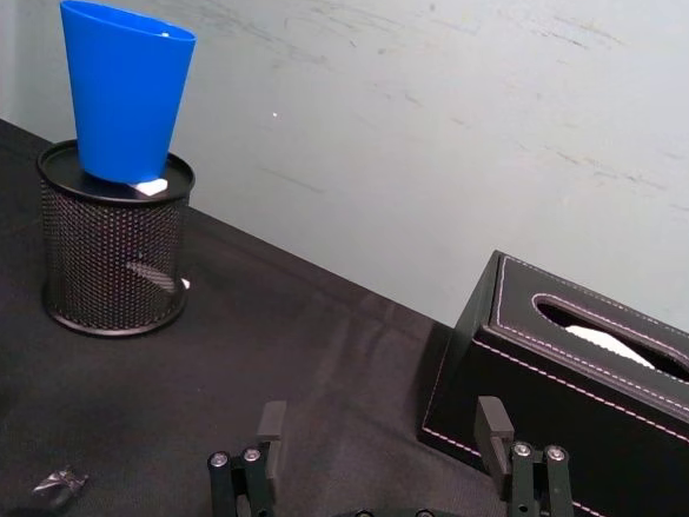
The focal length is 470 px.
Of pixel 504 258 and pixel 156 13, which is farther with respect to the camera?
pixel 156 13

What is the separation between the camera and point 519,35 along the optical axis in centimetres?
58.1

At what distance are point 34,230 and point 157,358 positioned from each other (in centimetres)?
17.1

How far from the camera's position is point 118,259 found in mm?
260

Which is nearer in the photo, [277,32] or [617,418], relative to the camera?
[617,418]

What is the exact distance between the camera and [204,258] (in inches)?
15.65

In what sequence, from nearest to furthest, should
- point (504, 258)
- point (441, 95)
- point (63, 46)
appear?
point (504, 258) → point (441, 95) → point (63, 46)

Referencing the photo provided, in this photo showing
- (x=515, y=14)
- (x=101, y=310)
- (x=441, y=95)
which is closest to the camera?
(x=101, y=310)

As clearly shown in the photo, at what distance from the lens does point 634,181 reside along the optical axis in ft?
1.970

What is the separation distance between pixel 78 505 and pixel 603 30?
2.208 ft

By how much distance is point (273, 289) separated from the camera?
1.279ft

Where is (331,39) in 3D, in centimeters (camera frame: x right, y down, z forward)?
(-1.8, -30.9, 65.4)

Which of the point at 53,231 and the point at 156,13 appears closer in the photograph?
the point at 53,231

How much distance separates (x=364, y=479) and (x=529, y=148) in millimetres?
518

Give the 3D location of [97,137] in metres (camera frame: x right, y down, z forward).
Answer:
(-0.128, -0.063, 0.241)

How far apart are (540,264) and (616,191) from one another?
0.458ft

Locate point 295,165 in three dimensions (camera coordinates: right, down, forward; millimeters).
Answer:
(-79, -149, 743)

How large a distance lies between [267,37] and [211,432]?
602 mm

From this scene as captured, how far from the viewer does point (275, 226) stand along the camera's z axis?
0.798 metres

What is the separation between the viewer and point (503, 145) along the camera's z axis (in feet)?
2.081

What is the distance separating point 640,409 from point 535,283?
0.373ft

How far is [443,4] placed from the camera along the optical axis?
1.951 feet

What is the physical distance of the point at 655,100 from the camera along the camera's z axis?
56.2cm
